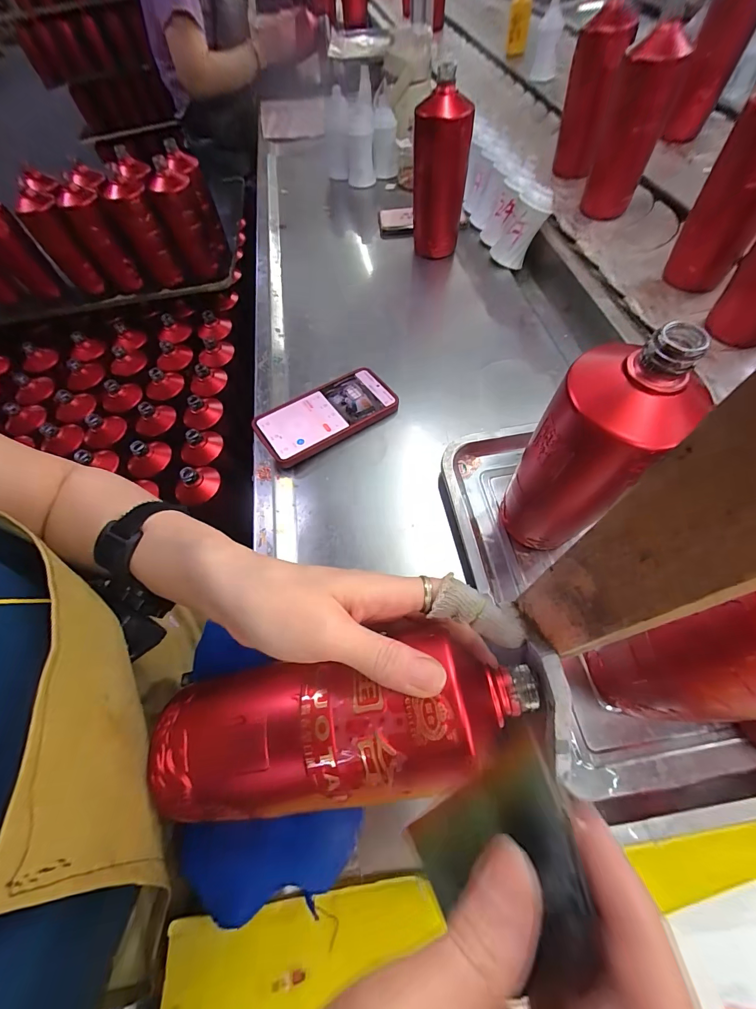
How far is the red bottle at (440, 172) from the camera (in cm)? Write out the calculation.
Opposite edges: (446, 61), (438, 259)
True span across the view ≈ 31.8 cm
Span in the image = √((446 - 438)² + (259 - 61)²) = 198 px
Focal length ≈ 370 px
Distance from the camera = focal length × true span / span in the image = 370 × 31.8 / 198 = 59.4 cm
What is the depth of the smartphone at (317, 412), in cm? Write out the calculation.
Opposite edges: (265, 447), (386, 384)
True span across the view ≈ 16.4 cm
Span in the image = √((386 - 265)² + (447 - 384)²) = 136 px
Distance from the camera = focal length × true span / span in the image = 370 × 16.4 / 136 = 44.6 cm
